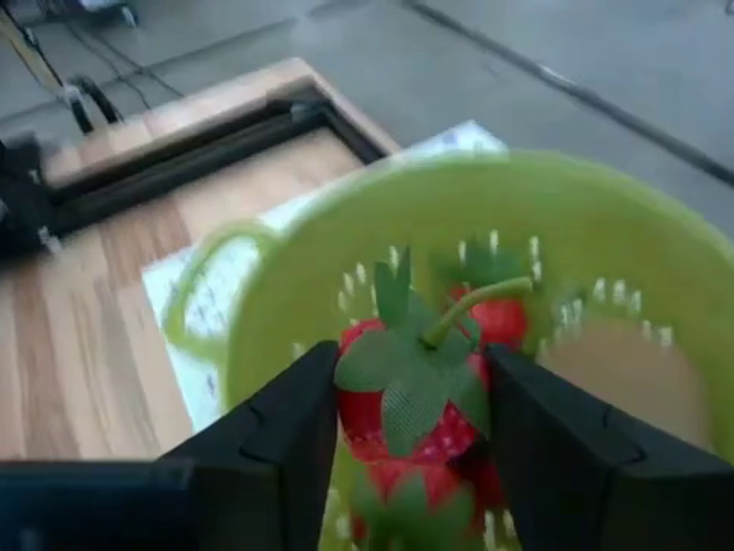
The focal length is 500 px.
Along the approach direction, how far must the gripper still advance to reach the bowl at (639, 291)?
5.9 cm
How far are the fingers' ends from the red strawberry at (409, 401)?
1.4 cm
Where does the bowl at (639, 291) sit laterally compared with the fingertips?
8.1 cm to the right
